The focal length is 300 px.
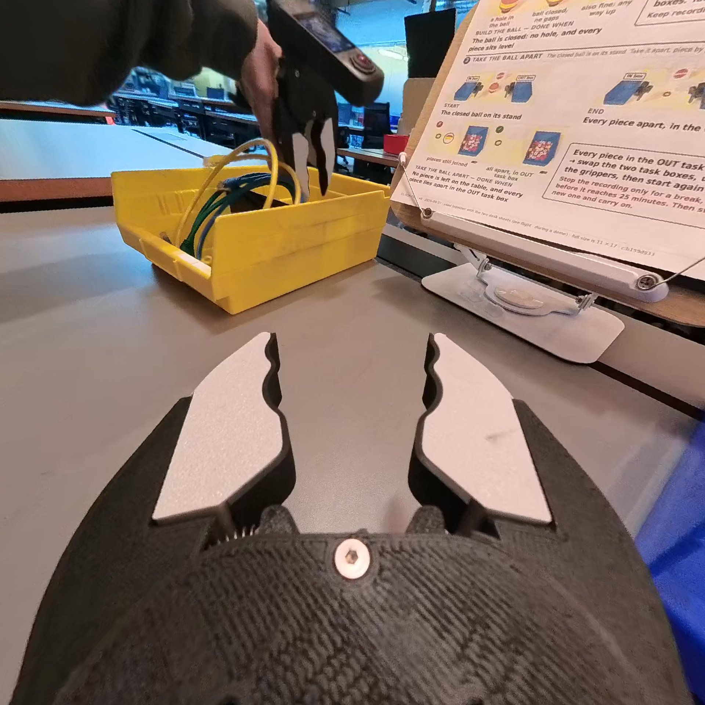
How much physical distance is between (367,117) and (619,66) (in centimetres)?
460.4

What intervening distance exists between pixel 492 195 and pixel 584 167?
69 millimetres

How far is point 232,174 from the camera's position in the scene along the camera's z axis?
0.433 meters

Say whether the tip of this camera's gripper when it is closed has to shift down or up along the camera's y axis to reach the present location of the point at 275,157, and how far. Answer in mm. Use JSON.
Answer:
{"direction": "up", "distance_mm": 195}

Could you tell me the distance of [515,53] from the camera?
275 millimetres

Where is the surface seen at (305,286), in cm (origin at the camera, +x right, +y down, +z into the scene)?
(-6.1, -8.5, 38.4)

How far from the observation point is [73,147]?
0.767m

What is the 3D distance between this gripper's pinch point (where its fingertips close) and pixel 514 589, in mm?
111

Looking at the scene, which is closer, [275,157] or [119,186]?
[275,157]

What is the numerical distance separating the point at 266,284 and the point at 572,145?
12.07 inches

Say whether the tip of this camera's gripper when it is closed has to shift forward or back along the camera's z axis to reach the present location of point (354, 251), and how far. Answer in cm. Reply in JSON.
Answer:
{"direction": "forward", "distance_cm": 27.7}

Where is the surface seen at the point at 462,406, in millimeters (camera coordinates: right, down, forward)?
(32, 16, 86)

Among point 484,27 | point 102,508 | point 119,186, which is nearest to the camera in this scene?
point 102,508

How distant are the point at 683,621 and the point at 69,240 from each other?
66.5 centimetres

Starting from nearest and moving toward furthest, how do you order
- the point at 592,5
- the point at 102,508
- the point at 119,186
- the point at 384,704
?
the point at 384,704 → the point at 102,508 → the point at 592,5 → the point at 119,186

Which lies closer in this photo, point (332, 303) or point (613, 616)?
point (613, 616)

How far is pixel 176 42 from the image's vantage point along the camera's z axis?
0.883 feet

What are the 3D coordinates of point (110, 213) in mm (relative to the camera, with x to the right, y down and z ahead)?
(-432, -249, 528)

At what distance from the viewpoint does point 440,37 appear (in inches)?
54.63

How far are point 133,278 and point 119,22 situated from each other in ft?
0.745

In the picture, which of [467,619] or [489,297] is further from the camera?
[489,297]

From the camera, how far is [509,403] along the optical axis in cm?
8.8

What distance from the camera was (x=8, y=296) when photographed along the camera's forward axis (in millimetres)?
303

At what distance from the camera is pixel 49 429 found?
19.3cm

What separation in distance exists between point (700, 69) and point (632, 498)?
0.995ft

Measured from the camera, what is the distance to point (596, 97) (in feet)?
0.792

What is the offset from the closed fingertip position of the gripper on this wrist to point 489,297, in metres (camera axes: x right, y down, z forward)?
(0.182, -0.064, 0.247)
